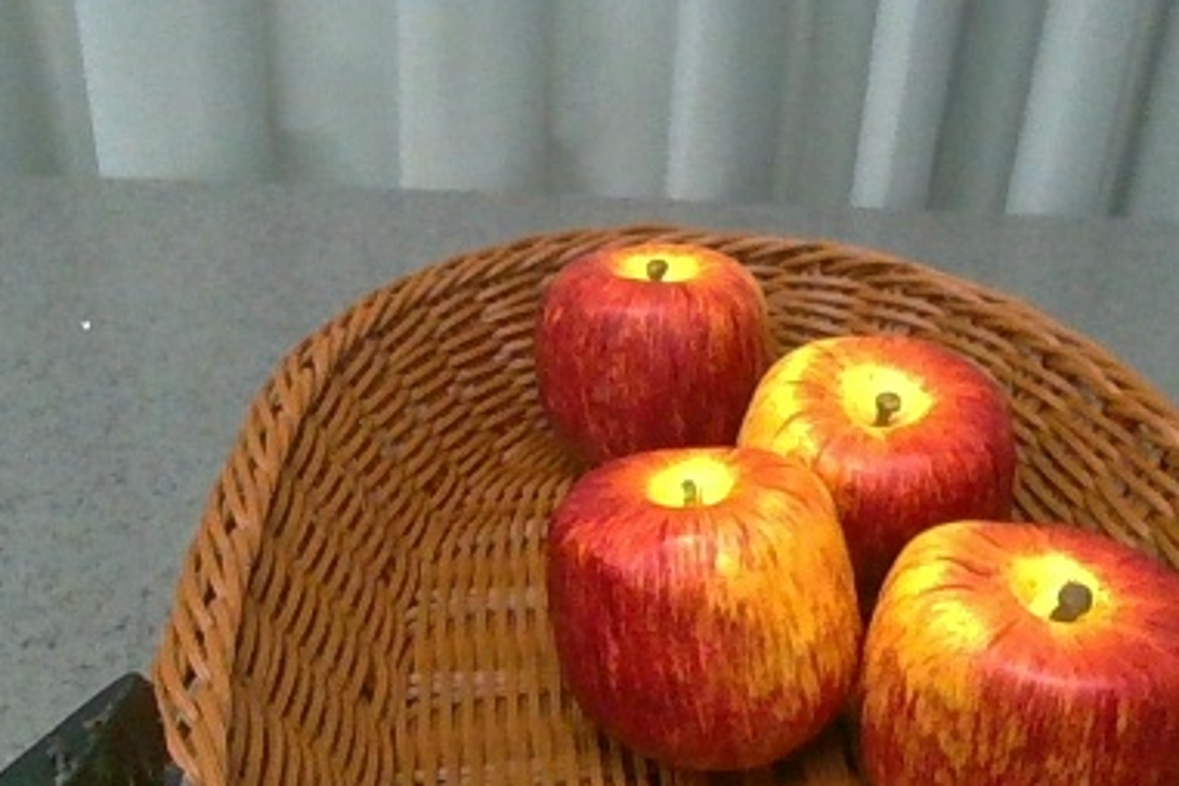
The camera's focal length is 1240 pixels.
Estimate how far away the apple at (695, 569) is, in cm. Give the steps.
Physical size ≈ 7.0 cm
Edge pixels: (673, 450), (733, 769)
Size in pixels = √((733 − 673)² + (769 − 450)²) = 325 px
Distance = focal length × physical size / size in pixels = 1240 × 7.0 / 325 = 26.7 cm
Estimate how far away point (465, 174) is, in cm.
65.8
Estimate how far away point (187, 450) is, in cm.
42.2
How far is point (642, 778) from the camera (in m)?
0.279
